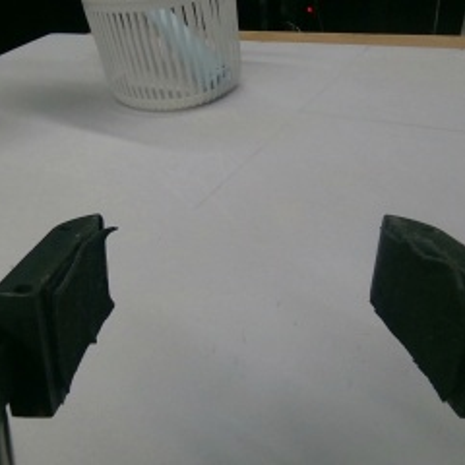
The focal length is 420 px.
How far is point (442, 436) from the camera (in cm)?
13.1
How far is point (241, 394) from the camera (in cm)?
15.4
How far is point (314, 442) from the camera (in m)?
0.14
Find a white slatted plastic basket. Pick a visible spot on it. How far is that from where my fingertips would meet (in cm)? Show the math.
Where the fingertips would meet: at (239, 264), depth ≈ 11.2 cm
White slatted plastic basket: at (165, 39), depth ≈ 31.1 cm
Forward = object depth - fingertip depth = 31.1 - 11.2 = 19.9 cm
Right of the fingertips ≈ -3.9 cm
Down from the fingertips ≈ -15.2 cm
Distance = √(forward² + right² + down²) = √(19.9² + (-3.9)² + (-15.2)²) = 25.3 cm
